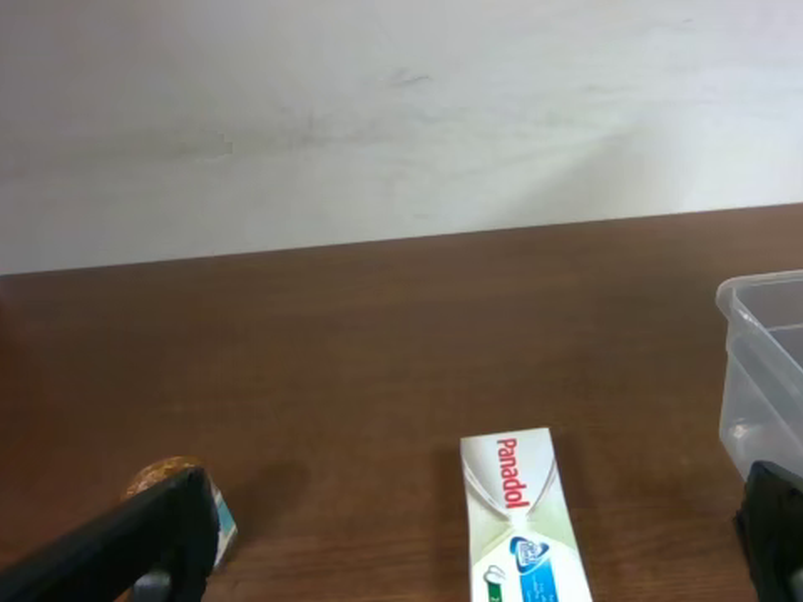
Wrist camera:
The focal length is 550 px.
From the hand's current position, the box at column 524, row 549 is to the right.
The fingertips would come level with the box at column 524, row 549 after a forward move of 10 centimeters.
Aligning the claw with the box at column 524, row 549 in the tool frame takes 2 centimeters to the right and 13 centimeters down.
